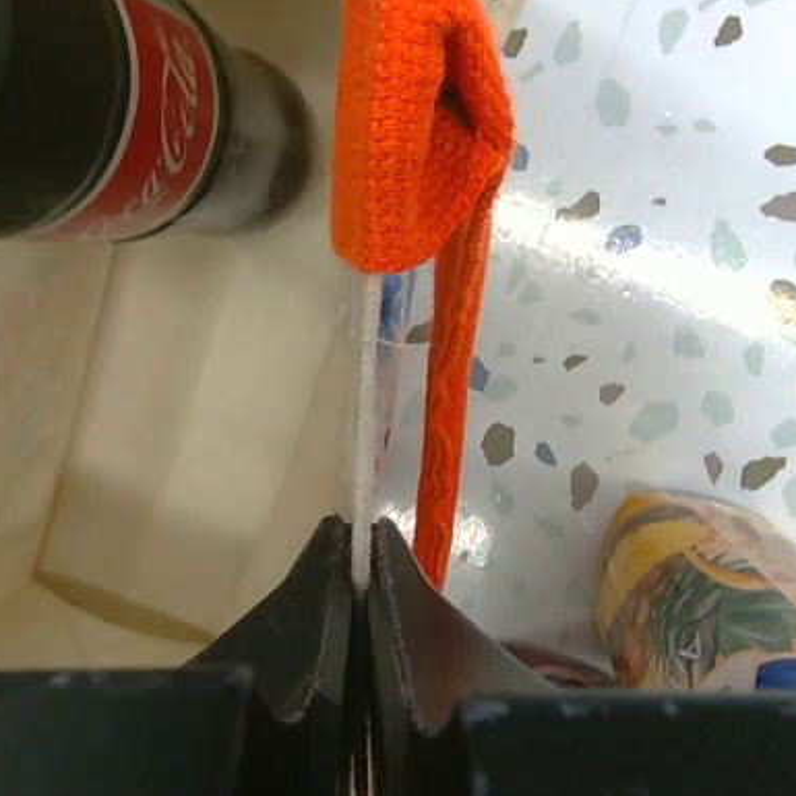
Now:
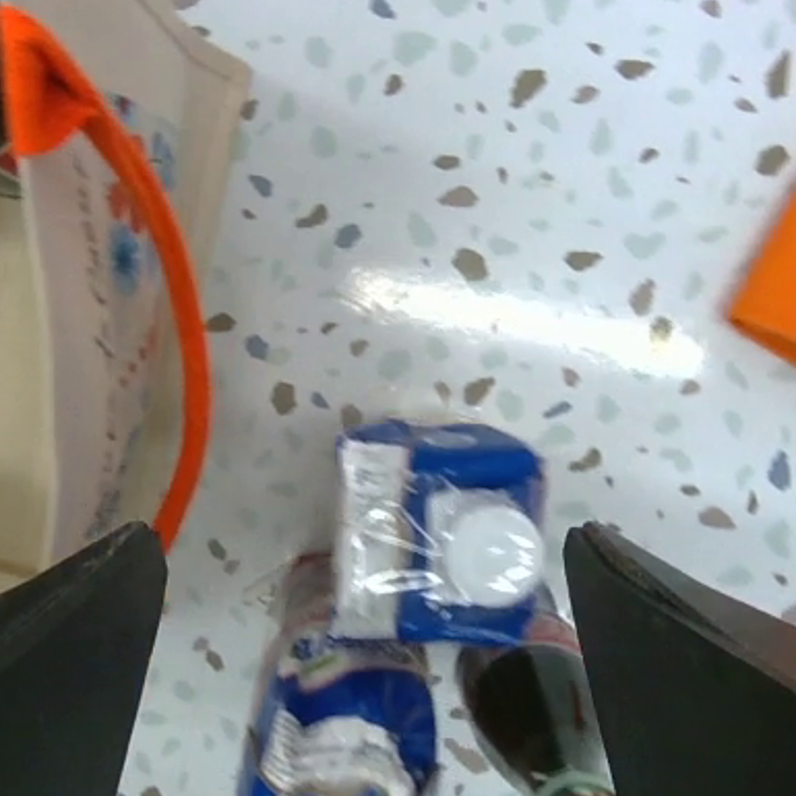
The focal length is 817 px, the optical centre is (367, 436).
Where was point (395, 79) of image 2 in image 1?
[733, 24]
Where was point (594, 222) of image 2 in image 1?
out of view
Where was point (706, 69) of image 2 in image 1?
out of view
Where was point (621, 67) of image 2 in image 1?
out of view
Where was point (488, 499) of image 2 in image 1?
out of view
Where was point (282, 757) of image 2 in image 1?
out of view
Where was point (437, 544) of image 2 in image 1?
out of view
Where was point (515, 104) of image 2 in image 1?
out of view
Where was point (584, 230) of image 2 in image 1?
out of view
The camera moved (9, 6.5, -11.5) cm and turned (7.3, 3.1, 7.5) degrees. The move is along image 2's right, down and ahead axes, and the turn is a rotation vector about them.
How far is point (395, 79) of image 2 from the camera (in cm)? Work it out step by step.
In image 1: (733, 24)
Lens distortion: small
With the camera's turn undone = (733, 24) rotated by (-7.3, -3.1, -7.5) degrees = (617, 117)
Shift in x = 617 − 395 = 222 px
Pixels from centre = 617 − 367 = 250 px
Depth = (focal length × move right − pixels from centre × move ahead) / shift = (817 × 9 − 250 × (-11.5)) / 222 = (7353 − (-2875)) / 222 = 10228 / 222 = 46.1 cm
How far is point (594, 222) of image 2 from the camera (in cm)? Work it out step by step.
In image 1: out of view, so can't triangulate
Estimated depth ≈ 45.4 cm
